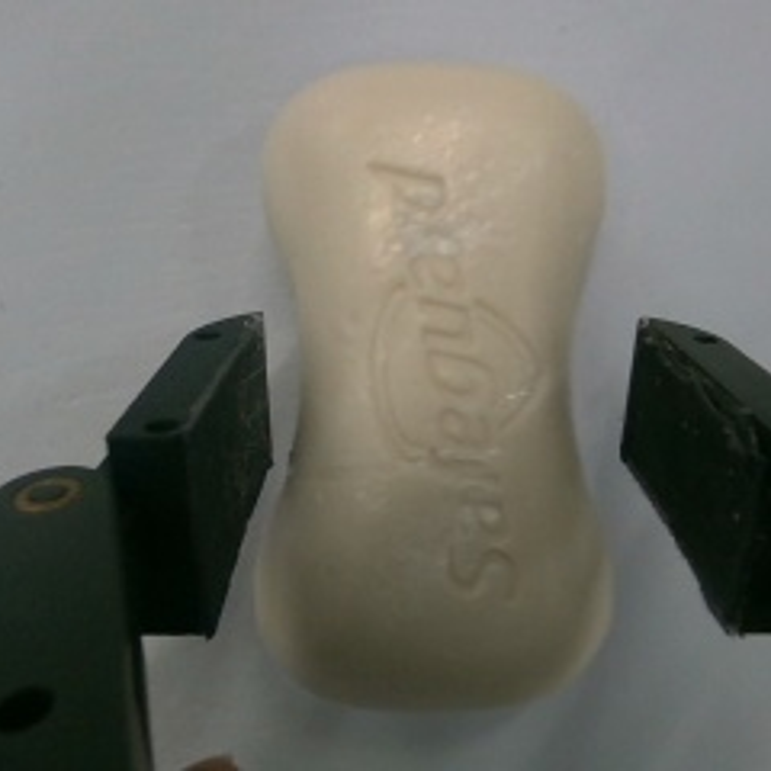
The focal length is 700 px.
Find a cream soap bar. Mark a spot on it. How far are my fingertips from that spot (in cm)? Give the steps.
Where the fingertips would meet: pixel (435, 355), depth ≈ 10.8 cm
Cream soap bar: pixel (435, 592), depth ≈ 9.0 cm
Ahead = object depth - fingertip depth = 9.0 - 10.8 = -1.8 cm
Right of the fingertips ≈ -0.1 cm
Down from the fingertips ≈ 3.1 cm
Straight-line distance = sqrt(ahead^2 + right^2 + down^2) = sqrt((-1.8)^2 + (-0.1)^2 + 3.1^2) = 3.6 cm
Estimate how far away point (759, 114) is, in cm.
13.0
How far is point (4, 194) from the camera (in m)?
0.121
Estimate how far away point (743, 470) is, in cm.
7.6
